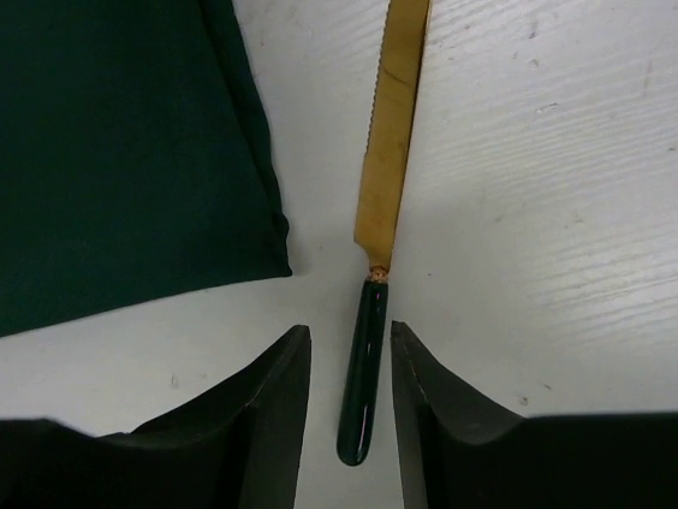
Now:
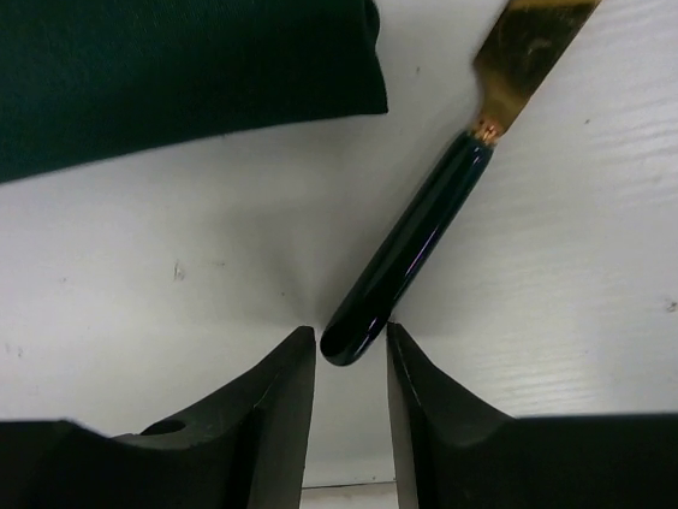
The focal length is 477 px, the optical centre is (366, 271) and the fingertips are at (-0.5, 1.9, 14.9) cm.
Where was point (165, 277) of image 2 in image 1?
[164, 386]
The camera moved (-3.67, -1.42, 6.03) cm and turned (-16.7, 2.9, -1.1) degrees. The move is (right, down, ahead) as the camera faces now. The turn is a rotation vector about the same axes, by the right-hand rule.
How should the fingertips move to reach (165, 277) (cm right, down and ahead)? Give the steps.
Match in image 1: (164, 386)
Lens distortion: small
With the camera's turn undone = (164, 386) rotated by (16.7, -2.9, 1.1) degrees = (140, 242)
Disparity in y = 242 - 277 = -35 px
Pixels from centre = 242 - 271 = -29 px
Depth = (focal length · move down - pixels from centre · move ahead) / disparity = (477 · (-1.42) - (-29) · 6.03) / (-35) = (-677.34 - (-174.87)) / (-35) = -502.47 / (-35) = 14.4 cm
Right of the camera = (x - centre x) · depth / focal length = (165 - 366) · 14.4 / 477 = -6.1 cm
Down from the camera = (y - centre y) · depth / focal length = (277 - 271) · 14.4 / 477 = 0.2 cm
From the fingertips = (right, down, depth) - fingertips = (-6.1, 0.2, 14.4) - (-0.5, 1.9, 14.9) = (-5.6, -1.7, -0.5) cm
Would closing now pinch that exact spot? no
